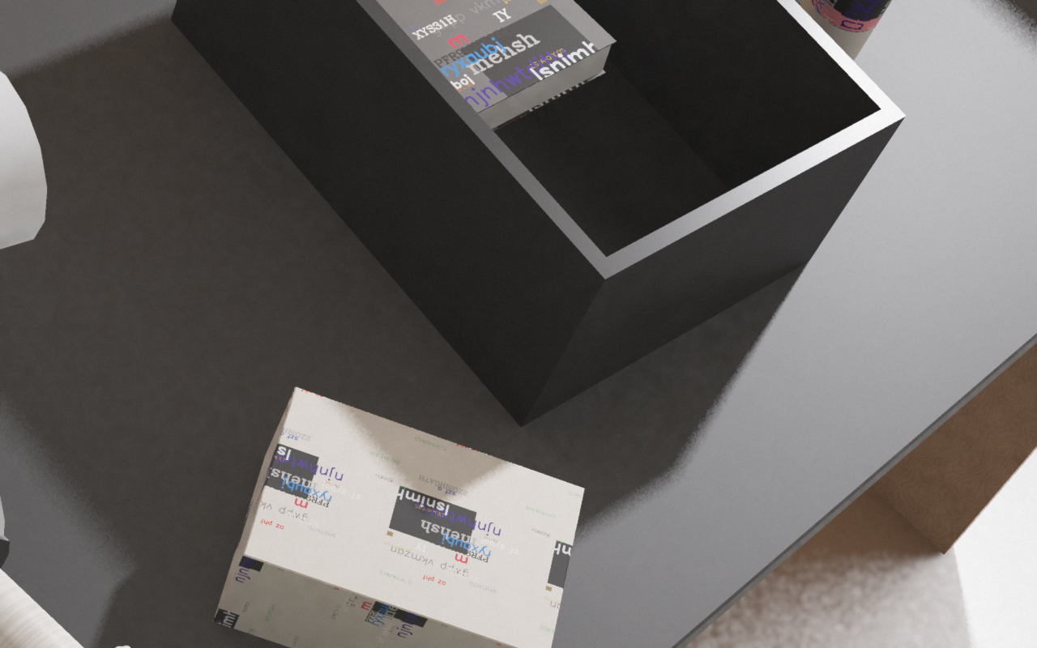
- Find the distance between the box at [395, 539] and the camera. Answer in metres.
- It's about 1.55 meters away.
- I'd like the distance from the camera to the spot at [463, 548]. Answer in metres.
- It's 1.57 meters away.
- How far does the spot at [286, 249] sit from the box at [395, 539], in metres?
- It comes to 0.29 meters.
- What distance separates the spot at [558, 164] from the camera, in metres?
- About 1.89 meters.
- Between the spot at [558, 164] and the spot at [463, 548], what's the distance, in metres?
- 0.41 meters or so.
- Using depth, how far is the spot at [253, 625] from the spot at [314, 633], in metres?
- That's roughly 0.04 meters.
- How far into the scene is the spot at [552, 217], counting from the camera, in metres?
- Approximately 1.63 meters.
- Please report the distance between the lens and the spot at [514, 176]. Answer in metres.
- Roughly 1.64 meters from the viewpoint.
